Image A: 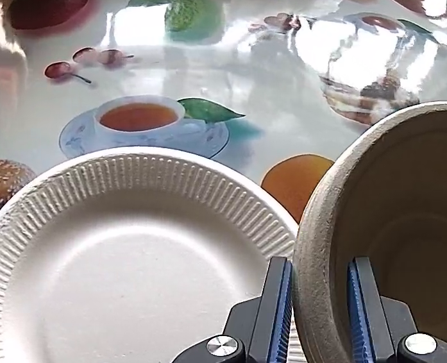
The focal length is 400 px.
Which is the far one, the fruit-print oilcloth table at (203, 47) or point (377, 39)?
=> Point (377, 39), I'd say.
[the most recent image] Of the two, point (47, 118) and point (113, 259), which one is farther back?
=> The more distant is point (47, 118).
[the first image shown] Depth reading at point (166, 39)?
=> I'd estimate 30.9 centimeters.
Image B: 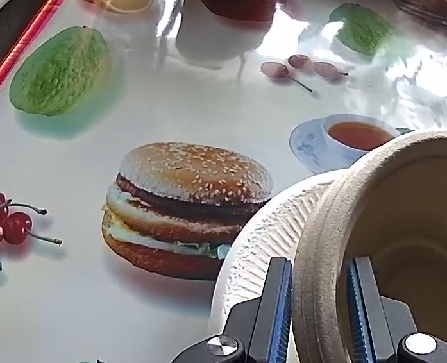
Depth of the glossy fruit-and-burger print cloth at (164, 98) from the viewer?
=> The depth is 25.7 centimeters.
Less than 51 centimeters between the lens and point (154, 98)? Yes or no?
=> Yes
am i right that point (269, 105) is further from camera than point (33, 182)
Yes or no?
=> Yes
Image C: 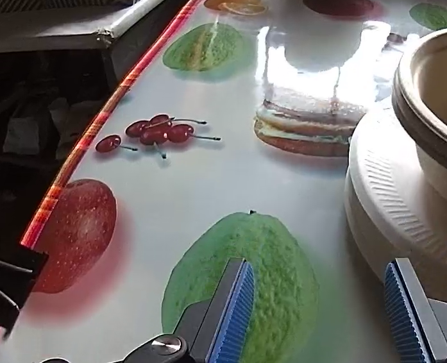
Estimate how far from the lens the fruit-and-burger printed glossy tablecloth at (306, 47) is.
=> 33.6 centimeters from the camera.
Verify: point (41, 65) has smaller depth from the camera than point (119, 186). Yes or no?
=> No
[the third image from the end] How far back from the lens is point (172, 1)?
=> The camera is 34.7 centimeters from point (172, 1).
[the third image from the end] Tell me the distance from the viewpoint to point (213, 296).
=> Roughly 18.1 centimeters from the viewpoint.
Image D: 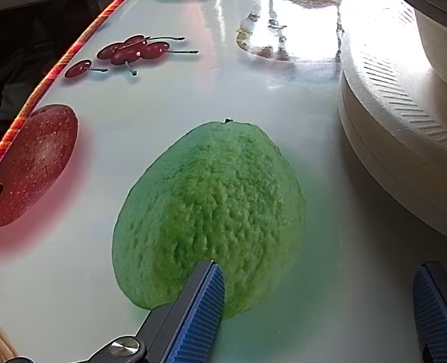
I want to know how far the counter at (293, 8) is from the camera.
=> About 24.1 centimeters.
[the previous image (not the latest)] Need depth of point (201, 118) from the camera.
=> Its depth is about 27.7 centimeters.
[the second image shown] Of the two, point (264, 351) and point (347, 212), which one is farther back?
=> Point (347, 212) is farther.
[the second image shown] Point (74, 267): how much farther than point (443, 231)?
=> About 3.1 centimeters further away.
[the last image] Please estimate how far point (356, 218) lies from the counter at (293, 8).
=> About 16.6 centimeters.
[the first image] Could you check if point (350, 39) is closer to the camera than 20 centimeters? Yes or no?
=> No
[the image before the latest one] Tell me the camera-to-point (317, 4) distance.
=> Maybe 40.6 centimeters.
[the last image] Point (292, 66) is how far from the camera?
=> Somewhere near 20.1 centimeters.
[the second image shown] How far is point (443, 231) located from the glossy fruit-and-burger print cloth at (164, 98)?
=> Straight line: 18.8 centimeters.
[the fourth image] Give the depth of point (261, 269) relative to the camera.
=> Its depth is about 13.1 centimeters.
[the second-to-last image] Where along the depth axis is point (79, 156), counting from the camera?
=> Somewhere near 26.5 centimeters.
